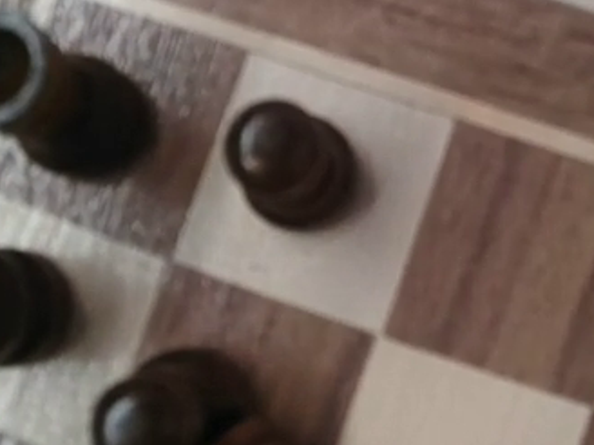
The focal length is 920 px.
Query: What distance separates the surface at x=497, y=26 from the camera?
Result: Around 0.12 m.
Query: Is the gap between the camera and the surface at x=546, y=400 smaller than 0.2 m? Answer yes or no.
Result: yes
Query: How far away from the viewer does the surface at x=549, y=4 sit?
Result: 0.12 m or so.
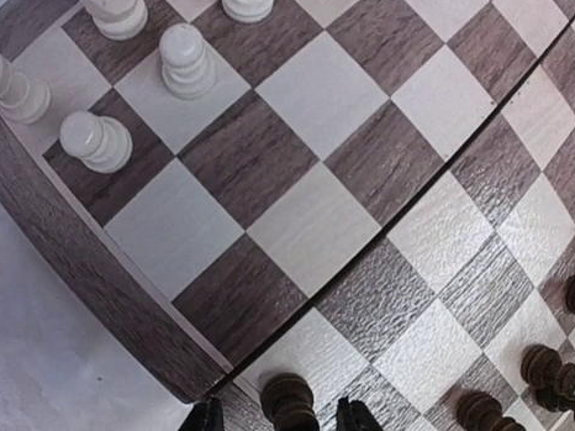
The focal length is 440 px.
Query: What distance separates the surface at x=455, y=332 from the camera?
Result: Around 0.14 m.
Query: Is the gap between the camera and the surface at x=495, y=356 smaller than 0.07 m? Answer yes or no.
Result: no
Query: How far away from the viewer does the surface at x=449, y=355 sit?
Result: 0.14 m or so.
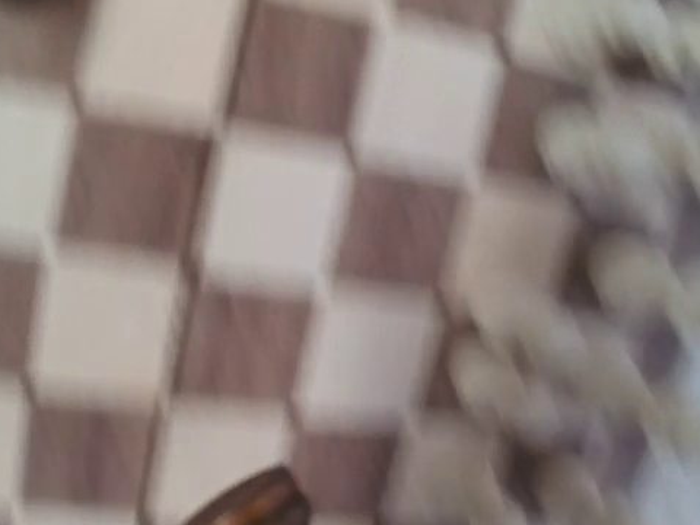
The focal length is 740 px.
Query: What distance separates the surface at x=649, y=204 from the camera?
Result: Around 0.19 m.
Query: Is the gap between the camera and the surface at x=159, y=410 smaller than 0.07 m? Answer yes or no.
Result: no
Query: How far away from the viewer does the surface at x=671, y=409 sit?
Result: 0.16 m or so.
